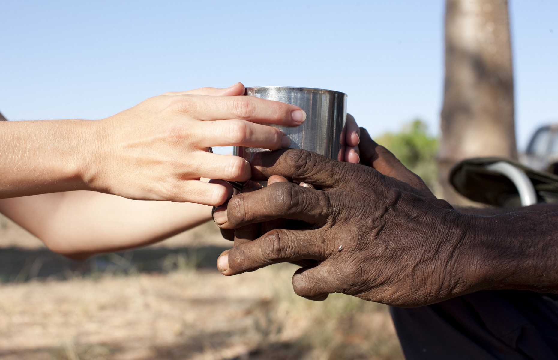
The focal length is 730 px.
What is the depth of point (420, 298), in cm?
54.9
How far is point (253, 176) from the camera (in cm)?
57.0
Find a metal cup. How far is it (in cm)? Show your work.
Location: (314, 122)
Edge pixels: (247, 94), (343, 124)
Size in pixels = √((343 - 247)² + (124 - 94)²) = 101 px
Physical size ≈ 7.9 cm
Depth = focal length · physical size / size in pixels = 730 · 7.9 / 101 = 57.1 cm
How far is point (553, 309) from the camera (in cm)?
67.5
